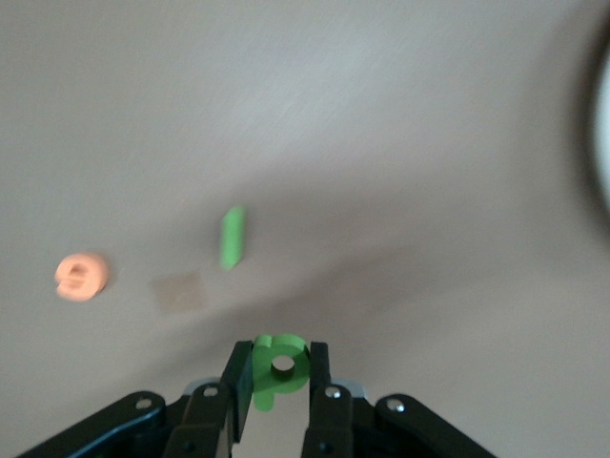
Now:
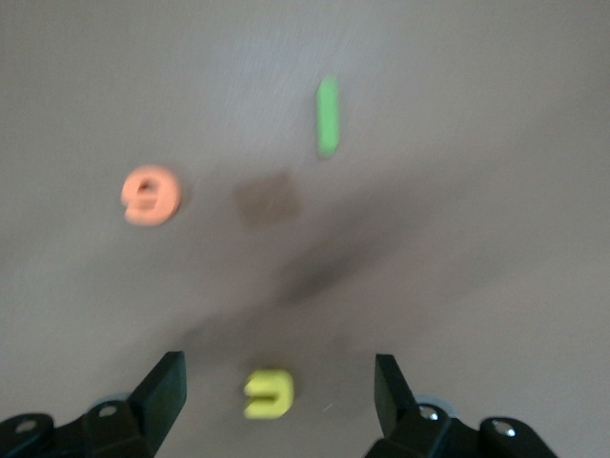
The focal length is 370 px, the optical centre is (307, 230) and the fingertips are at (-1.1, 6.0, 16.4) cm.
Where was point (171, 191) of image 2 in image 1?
[96, 276]
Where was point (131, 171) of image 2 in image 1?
[64, 257]
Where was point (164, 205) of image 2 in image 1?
[90, 286]
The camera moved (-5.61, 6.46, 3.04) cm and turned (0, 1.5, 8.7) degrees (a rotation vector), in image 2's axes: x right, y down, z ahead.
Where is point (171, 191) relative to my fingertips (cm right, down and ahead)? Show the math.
In image 1: (96, 276)
Lens distortion: small
With the camera's turn undone = (96, 276) rotated by (0, -1.5, -8.7) degrees = (93, 309)
Disparity in y = 309 - 191 = 118 px
Pixels from centre = 309 - 230 = 79 px
Depth = (focal length × move down - pixels from centre × move ahead) / disparity = (370 × 6.46 - 79 × 3.04) / 118 = (2390.2 - 240.16) / 118 = 2150.04 / 118 = 18.2 cm
Right of the camera = (x - centre x) × depth / focal length = (171 - 307) × 18.2 / 370 = -6.7 cm
Down from the camera = (y - centre y) × depth / focal length = (191 - 230) × 18.2 / 370 = -1.9 cm
From the fingertips = (right, down, depth) - fingertips = (-6.7, -1.9, 18.2) - (-1.1, 6.0, 16.4) = (-5.6, -7.9, 1.8) cm
Between the fingers? no
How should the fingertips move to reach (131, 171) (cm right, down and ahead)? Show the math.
In image 1: (64, 257)
Lens distortion: small
With the camera's turn undone = (64, 257) rotated by (0, -1.5, -8.7) degrees = (57, 295)
Disparity in y = 295 - 171 = 124 px
Pixels from centre = 295 - 230 = 65 px
Depth = (focal length × move down - pixels from centre × move ahead) / disparity = (370 × 6.46 - 65 × 3.04) / 124 = (2390.2 - 197.6) / 124 = 2192.6 / 124 = 17.7 cm
Right of the camera = (x - centre x) × depth / focal length = (131 - 307) × 17.7 / 370 = -8.4 cm
Down from the camera = (y - centre y) × depth / focal length = (171 - 230) × 17.7 / 370 = -2.8 cm
From the fingertips = (right, down, depth) - fingertips = (-8.4, -2.8, 17.7) - (-1.1, 6.0, 16.4) = (-7.3, -8.8, 1.3) cm
Between the fingers? no
